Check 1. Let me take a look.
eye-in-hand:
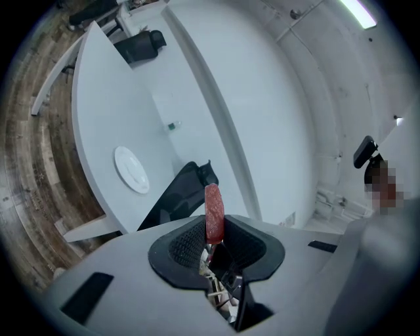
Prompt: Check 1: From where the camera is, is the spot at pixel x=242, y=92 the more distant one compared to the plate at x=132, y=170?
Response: Yes

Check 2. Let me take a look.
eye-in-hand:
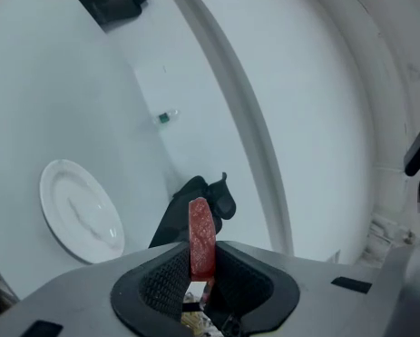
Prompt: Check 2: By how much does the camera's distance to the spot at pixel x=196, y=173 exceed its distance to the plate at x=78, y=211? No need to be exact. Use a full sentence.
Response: The spot at pixel x=196, y=173 sits deeper in the scene than the plate at x=78, y=211, by 0.86 m.

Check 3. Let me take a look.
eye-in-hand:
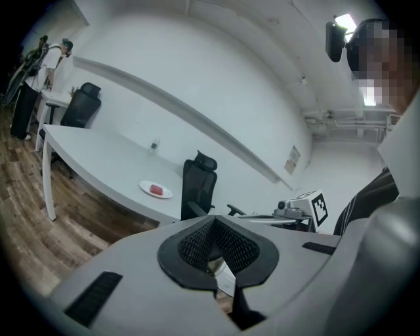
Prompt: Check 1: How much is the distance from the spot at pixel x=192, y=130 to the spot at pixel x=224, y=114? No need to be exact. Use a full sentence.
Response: Going straight from the spot at pixel x=192, y=130 to the spot at pixel x=224, y=114 covers 0.41 m.

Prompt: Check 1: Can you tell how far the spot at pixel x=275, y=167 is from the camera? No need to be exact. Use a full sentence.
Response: In camera coordinates, the spot at pixel x=275, y=167 has a depth of 1.18 m.

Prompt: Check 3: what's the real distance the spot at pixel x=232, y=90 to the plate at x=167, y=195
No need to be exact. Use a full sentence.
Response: The spot at pixel x=232, y=90 and the plate at x=167, y=195 sit about 1.42 m from each other.

